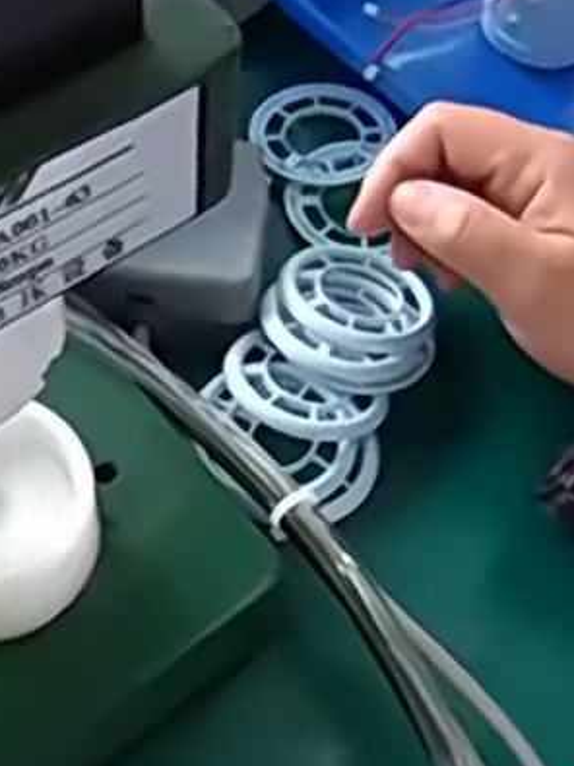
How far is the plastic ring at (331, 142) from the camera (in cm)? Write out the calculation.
Edge pixels: (248, 133), (396, 133)
Actual span ≈ 5.8 cm
Span in the image = 396 - 248 = 148 px
Focal length ≈ 1240 px
Distance from the camera = focal length × actual span / span in the image = 1240 × 5.8 / 148 = 48.6 cm
